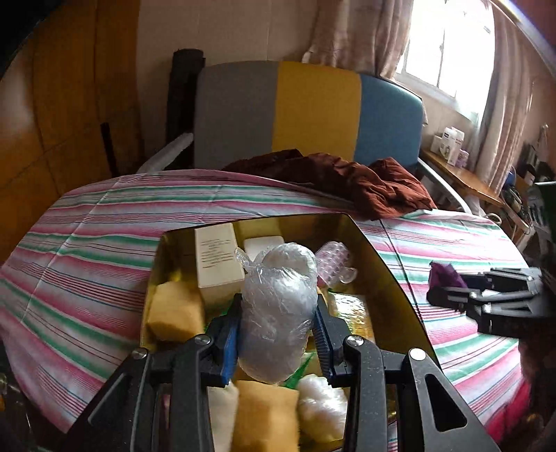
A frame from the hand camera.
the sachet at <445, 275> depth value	14.4 centimetres.
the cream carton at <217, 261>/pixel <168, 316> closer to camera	Pixel <168, 316>.
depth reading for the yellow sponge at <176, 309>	19.6 centimetres.
